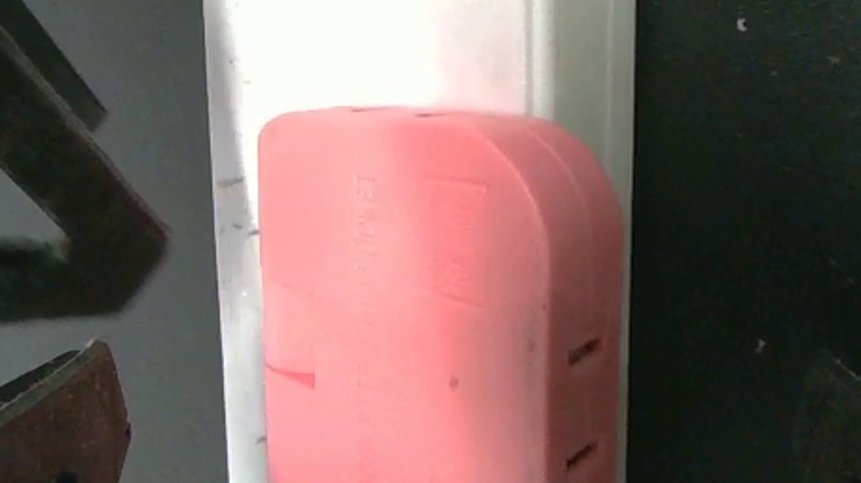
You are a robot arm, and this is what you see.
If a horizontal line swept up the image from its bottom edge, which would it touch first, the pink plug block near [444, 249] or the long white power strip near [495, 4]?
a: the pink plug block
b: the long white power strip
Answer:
a: the pink plug block
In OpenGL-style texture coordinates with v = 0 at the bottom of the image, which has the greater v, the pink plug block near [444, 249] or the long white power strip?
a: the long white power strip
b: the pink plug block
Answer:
a: the long white power strip
